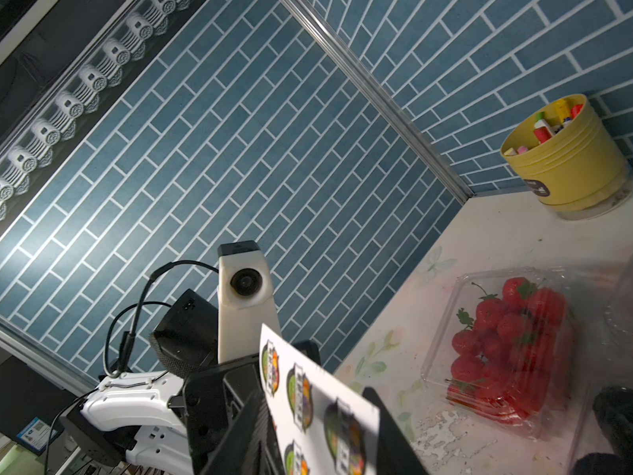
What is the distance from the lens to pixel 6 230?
591 mm

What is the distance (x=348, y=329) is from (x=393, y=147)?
20.00 inches

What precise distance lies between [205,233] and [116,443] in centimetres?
43.4

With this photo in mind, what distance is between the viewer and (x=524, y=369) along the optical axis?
319mm

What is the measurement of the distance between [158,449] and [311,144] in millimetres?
677

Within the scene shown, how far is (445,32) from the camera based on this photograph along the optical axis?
20.07 inches

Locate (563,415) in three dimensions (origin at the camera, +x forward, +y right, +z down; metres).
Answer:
(0.311, 0.282, 0.190)

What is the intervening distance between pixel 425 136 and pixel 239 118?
0.506 m

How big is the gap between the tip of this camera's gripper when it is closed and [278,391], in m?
0.011

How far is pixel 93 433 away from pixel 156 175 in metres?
0.514

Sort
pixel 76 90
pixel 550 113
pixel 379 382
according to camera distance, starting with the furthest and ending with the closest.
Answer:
pixel 76 90, pixel 379 382, pixel 550 113

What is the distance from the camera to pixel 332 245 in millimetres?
761

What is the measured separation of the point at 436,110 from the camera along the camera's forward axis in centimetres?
66.0

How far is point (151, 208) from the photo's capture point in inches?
25.98

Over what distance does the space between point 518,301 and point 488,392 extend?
12.5 cm

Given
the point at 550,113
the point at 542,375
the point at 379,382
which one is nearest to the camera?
the point at 542,375

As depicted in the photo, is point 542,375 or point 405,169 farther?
point 405,169

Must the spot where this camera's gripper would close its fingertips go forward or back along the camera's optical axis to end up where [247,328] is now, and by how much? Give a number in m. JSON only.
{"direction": "forward", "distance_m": 0.098}

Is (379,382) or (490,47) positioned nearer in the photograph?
(490,47)

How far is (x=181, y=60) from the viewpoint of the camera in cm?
66.3

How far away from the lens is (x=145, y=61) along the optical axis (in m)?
0.647

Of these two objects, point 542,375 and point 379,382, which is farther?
point 379,382

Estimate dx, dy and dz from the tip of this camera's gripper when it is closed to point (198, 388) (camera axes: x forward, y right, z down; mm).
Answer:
(78, -76, 40)

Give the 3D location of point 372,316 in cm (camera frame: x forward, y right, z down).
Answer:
(79.4, 16.6, 22.0)

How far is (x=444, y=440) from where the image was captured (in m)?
0.390

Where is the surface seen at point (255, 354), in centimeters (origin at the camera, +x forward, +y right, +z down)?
(19.3, -4.5, 8.0)

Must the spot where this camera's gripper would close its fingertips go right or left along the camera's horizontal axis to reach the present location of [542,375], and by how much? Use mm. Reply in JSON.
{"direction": "right", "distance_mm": 258}
